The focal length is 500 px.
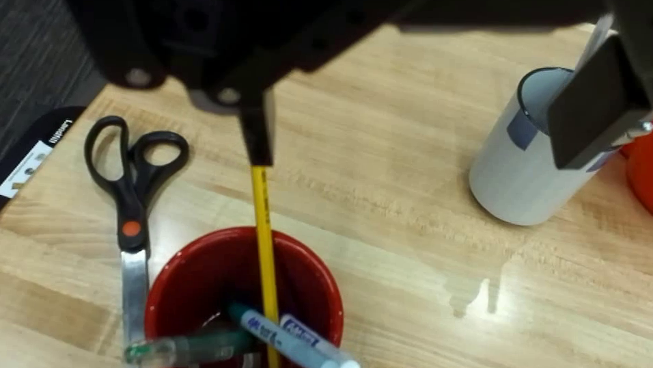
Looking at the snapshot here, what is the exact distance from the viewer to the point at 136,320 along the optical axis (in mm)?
290

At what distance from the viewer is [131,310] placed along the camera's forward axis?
0.958 feet

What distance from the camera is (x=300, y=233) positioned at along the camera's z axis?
1.104 feet

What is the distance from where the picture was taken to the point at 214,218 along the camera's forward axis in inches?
13.41

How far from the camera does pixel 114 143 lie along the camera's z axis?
36.4cm

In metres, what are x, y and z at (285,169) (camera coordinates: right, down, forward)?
(-0.030, -0.010, 0.359)

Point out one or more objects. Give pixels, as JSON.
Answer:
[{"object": "yellow pencil", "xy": [264, 230]}, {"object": "label", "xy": [60, 133]}, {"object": "white cup", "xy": [511, 176]}]

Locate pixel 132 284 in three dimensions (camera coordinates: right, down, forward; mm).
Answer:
(-119, 61, 300)

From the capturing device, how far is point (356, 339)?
1.000ft

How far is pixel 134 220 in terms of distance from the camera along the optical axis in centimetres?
32.2

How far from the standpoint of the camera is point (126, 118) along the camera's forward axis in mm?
376
